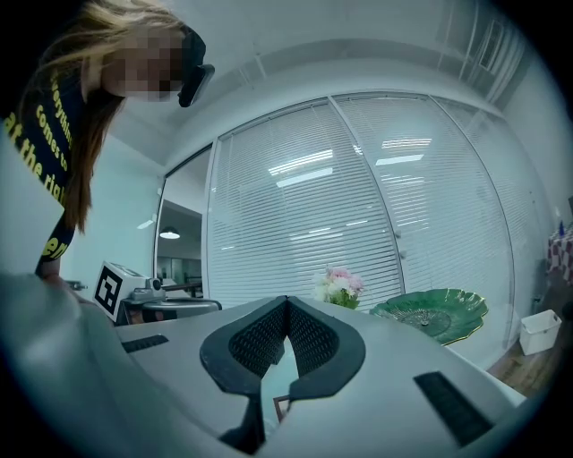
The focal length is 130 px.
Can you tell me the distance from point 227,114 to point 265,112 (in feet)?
1.77

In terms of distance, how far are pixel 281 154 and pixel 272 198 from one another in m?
0.33

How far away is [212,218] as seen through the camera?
0.86 meters

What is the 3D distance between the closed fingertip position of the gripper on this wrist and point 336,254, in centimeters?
57.8

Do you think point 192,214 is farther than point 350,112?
Yes

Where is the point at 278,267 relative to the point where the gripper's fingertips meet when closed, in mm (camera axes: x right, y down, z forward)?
(-34, 148, 572)

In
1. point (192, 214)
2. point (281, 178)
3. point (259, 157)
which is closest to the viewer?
point (281, 178)

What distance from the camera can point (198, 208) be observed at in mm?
1941

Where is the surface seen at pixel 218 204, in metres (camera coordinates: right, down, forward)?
(-0.480, -0.165, 0.878)

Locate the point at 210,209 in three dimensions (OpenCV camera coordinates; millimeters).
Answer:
(-533, -128, 873)

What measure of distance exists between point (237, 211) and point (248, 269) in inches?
14.36

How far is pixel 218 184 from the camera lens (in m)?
0.93

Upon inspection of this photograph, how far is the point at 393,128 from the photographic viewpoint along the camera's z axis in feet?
2.13

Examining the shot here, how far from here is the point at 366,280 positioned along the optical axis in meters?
0.56

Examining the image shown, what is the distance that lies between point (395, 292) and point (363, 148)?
797mm

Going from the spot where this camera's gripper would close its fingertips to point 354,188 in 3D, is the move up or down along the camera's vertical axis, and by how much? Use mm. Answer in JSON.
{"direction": "up", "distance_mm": 265}

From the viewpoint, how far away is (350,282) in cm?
36.6

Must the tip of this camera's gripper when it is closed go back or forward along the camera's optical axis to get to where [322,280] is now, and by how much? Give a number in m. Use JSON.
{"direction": "forward", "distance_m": 0.341}

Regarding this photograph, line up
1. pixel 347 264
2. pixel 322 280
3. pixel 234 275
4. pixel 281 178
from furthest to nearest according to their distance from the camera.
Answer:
pixel 281 178 → pixel 234 275 → pixel 347 264 → pixel 322 280

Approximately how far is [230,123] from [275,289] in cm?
144.7

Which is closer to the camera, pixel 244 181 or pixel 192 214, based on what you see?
pixel 244 181

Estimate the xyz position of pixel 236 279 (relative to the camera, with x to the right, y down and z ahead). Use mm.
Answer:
(-282, 292, 711)

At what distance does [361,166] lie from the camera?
0.67m

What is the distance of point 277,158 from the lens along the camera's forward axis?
2.749 feet

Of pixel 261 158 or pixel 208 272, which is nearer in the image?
pixel 208 272

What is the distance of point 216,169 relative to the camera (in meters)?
0.98

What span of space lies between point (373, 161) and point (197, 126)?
6.393ft
